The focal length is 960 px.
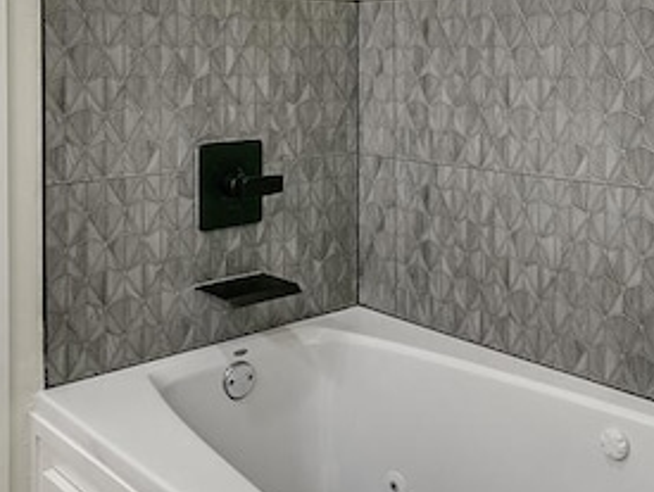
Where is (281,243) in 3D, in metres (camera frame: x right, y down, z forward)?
(-0.10, 0.00, 2.31)

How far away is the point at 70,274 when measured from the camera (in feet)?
6.49

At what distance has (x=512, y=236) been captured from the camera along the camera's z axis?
2.07 meters

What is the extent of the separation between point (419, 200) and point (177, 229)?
575mm

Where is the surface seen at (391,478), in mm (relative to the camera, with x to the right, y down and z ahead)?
(146, 524, 2125)

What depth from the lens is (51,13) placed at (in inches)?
74.7

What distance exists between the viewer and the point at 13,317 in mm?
1920

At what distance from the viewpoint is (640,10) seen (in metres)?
1.75

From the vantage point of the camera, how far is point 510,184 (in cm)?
206

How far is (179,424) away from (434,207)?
0.83m

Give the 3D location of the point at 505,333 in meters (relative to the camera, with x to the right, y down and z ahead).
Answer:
(0.40, 0.20, 2.11)

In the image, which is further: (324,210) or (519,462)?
(324,210)

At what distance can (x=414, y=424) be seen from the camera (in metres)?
2.09

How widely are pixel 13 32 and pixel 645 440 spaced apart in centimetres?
139

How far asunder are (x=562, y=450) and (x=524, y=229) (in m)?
0.50

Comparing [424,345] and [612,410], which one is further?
[424,345]

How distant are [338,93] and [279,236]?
15.4 inches

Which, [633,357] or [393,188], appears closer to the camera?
[633,357]

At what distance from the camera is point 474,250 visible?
2.16 m

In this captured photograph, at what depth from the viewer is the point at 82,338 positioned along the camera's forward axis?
201cm

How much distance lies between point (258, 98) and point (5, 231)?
0.65 metres
